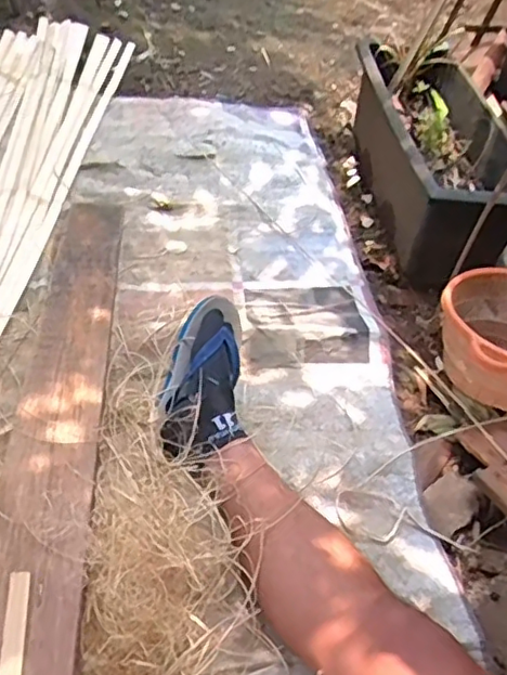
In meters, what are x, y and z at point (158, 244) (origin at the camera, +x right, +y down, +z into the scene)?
(-0.186, -0.178, 1.274)

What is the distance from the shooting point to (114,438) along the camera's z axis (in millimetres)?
829

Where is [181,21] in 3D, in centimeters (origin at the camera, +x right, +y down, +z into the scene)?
(-19.7, -84.6, 183.1)

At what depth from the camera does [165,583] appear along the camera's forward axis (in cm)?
65.5

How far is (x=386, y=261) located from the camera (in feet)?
4.18

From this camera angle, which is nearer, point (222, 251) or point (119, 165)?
point (222, 251)

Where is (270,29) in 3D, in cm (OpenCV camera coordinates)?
(4.6, -88.1, 196.9)

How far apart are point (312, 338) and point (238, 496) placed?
1.257 ft

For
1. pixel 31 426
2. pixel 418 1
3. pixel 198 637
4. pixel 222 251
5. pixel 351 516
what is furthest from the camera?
pixel 418 1

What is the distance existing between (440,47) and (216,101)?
516 millimetres

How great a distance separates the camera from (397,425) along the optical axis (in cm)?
100.2

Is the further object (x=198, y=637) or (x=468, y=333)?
(x=468, y=333)

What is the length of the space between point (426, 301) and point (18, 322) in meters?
0.72

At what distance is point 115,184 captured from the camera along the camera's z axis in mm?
1361

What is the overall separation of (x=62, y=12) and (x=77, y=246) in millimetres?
871

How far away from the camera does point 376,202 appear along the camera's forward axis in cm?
136.8

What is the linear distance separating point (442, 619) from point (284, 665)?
7.76 inches

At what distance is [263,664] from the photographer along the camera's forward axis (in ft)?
2.21

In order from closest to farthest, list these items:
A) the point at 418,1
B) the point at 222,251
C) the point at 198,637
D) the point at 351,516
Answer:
the point at 198,637 < the point at 351,516 < the point at 222,251 < the point at 418,1

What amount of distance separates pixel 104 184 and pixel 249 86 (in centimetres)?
54.8

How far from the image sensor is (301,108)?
64.57 inches

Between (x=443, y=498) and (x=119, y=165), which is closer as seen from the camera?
(x=443, y=498)

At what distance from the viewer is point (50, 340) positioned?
905mm
